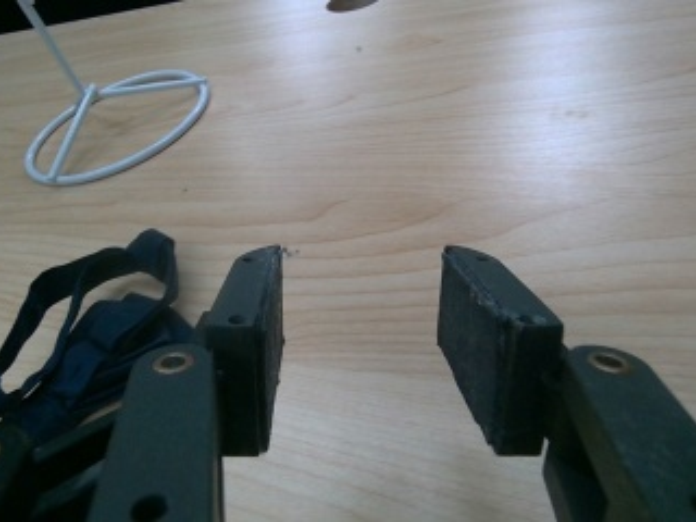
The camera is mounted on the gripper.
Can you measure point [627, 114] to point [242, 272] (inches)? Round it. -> 8 in
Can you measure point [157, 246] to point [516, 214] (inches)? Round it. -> 6 in
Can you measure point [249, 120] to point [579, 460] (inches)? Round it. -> 11 in
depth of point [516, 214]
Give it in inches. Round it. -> 8 in
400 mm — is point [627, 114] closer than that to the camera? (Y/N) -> Y
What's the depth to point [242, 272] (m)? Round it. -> 0.09 m
